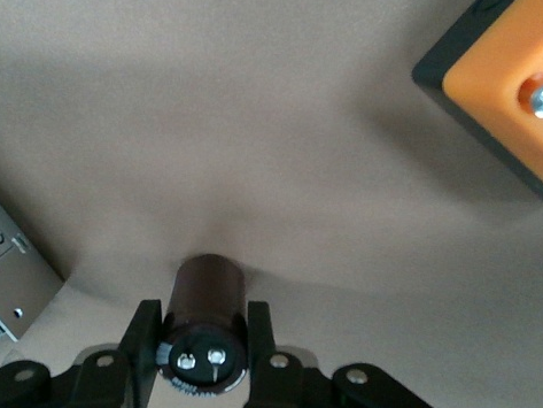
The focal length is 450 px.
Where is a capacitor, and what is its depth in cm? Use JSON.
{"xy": [202, 348], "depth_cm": 13.8}
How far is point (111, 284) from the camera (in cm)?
18.7
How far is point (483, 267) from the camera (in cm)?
17.4
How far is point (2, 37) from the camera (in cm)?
16.2
